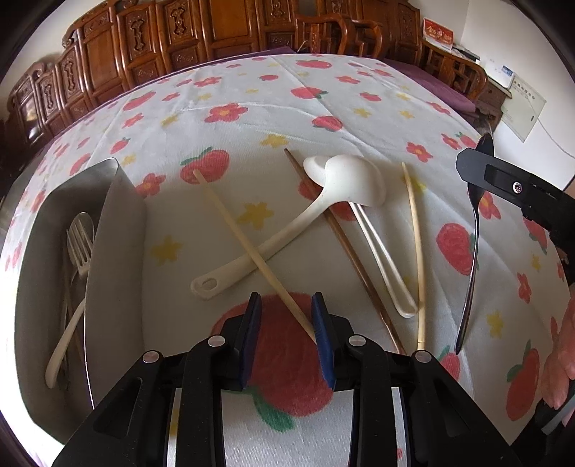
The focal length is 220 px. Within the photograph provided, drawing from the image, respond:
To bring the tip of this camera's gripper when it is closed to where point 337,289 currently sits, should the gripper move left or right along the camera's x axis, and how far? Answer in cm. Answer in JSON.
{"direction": "right", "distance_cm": 3.1}

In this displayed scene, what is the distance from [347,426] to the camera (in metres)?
0.092

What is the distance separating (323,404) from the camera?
100mm

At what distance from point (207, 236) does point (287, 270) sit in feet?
0.206

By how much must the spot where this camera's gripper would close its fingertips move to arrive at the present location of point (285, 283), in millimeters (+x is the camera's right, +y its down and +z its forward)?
(-1, -11, 5)

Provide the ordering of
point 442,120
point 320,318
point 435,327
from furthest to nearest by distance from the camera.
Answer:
point 442,120 > point 435,327 > point 320,318

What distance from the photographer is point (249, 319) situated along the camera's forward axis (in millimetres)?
95

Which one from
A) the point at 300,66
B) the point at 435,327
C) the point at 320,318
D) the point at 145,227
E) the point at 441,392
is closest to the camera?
the point at 441,392

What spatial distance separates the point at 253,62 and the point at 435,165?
1.430ft

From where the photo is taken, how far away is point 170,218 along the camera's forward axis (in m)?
0.160

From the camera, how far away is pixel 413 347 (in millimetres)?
113

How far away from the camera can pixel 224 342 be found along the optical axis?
7.6 cm

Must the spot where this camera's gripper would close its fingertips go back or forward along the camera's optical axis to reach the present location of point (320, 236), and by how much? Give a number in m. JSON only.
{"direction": "forward", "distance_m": 0.021}

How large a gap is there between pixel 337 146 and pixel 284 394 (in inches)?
8.37

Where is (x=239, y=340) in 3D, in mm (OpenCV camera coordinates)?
(-19, 38, 81)

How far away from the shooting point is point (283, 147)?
199mm

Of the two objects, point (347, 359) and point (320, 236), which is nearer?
point (347, 359)

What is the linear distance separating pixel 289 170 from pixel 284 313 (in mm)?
118

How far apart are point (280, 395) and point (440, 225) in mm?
178

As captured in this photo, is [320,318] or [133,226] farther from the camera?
[133,226]

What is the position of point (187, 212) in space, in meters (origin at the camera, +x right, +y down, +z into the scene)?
(-0.079, -0.025, 0.162)

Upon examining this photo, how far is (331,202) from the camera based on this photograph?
14.9 cm

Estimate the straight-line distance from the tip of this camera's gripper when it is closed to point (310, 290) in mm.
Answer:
16

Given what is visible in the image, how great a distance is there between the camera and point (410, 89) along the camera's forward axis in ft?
1.040

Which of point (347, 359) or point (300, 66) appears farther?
point (300, 66)

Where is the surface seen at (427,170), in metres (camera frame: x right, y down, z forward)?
(0.148, -0.078, 0.190)

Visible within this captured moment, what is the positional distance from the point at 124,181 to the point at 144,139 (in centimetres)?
15.2
